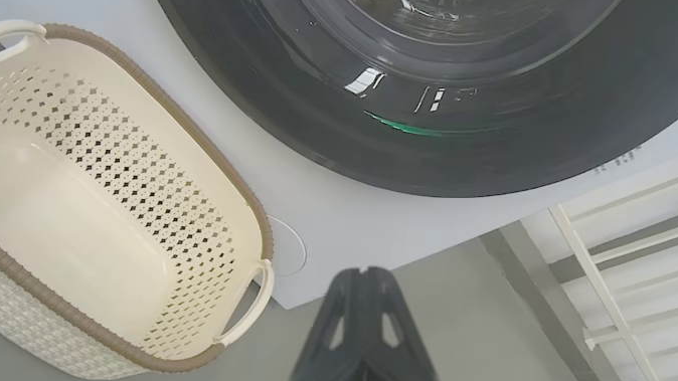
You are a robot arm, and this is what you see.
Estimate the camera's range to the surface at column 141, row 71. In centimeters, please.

The depth is 46.8 cm.

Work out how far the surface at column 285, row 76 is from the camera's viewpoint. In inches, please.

Its depth is about 15.6 in.

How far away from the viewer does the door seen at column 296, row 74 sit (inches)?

15.6 in from the camera.

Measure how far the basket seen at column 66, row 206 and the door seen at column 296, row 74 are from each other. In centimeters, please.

Around 28.7 cm.

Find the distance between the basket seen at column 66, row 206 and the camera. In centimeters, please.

Depth: 50.9 cm.

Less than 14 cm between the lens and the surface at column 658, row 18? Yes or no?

no

